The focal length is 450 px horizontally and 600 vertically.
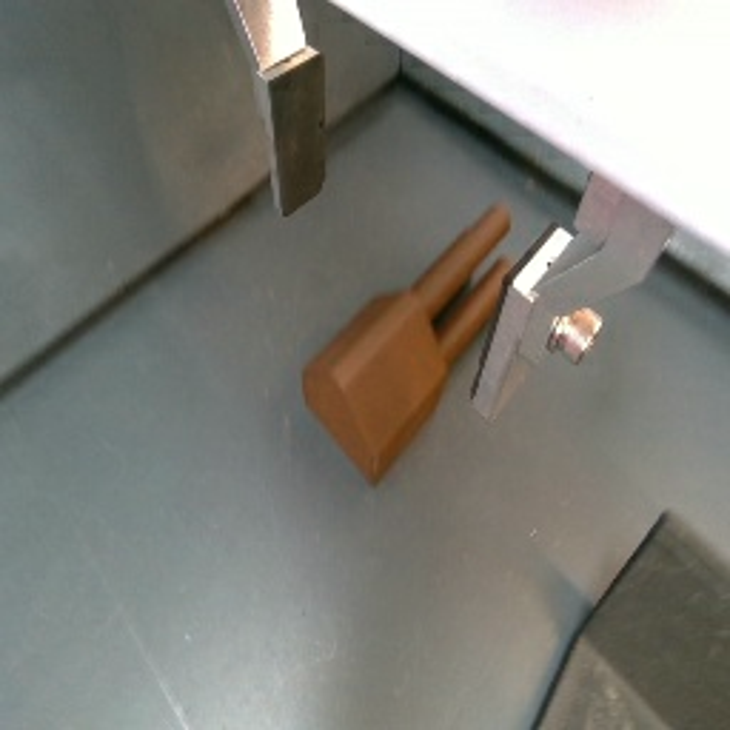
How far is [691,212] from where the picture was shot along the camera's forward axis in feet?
0.20

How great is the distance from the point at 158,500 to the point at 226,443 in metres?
0.03

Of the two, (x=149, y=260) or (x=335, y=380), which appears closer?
(x=335, y=380)

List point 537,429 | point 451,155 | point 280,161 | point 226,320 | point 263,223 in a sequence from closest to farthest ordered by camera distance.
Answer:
1. point 280,161
2. point 537,429
3. point 226,320
4. point 263,223
5. point 451,155

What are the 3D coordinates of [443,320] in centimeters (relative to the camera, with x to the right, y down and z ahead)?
(3.8, -1.6, 19.7)

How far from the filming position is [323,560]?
0.16m

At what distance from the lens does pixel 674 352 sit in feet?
0.67

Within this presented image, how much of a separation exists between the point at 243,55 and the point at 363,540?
7.32 inches

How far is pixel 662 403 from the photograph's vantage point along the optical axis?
7.54 inches

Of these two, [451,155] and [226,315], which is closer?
[226,315]

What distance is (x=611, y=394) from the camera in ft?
0.63

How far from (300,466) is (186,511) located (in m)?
0.04

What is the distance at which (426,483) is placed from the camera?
17.4 cm

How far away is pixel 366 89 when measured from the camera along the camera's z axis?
267mm

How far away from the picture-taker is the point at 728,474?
178mm

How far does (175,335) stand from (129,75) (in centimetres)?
8.9

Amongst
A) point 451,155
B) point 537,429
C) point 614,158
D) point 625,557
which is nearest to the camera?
point 614,158

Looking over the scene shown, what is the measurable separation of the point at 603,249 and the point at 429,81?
0.703ft

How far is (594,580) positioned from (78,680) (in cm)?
17.7

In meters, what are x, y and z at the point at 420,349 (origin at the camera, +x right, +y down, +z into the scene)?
(0.024, -0.005, 0.164)

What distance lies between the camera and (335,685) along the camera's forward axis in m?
0.14

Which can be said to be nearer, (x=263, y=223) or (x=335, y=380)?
(x=335, y=380)

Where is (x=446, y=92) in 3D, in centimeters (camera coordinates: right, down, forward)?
(5.4, -12.4, 26.7)
